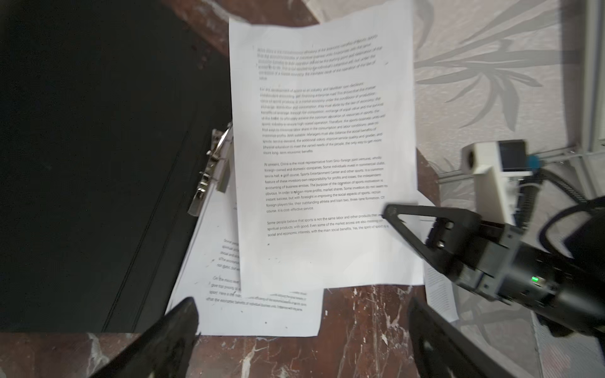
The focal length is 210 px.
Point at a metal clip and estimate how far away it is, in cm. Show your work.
Position in the image: (219, 137)
Edge pixels: (193, 215), (221, 131)
Span in the image = sqrt((221 - 193)**2 + (215 - 131)**2) = 89 px
Real span ~ 9.9 cm
Depth = focal length * real span / span in the image = 210 * 9.9 / 89 = 23.4 cm
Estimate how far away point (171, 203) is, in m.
0.22
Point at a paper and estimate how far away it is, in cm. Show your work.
Position in the image: (322, 82)
Edge pixels: (235, 152), (415, 143)
Span in the image = sqrt((415 - 235)**2 + (152 - 143)**2) = 180 px
Real span ~ 20.9 cm
Depth = focal length * real span / span in the image = 210 * 20.9 / 180 = 24.4 cm
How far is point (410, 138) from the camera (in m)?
0.24
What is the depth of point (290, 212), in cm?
24.7
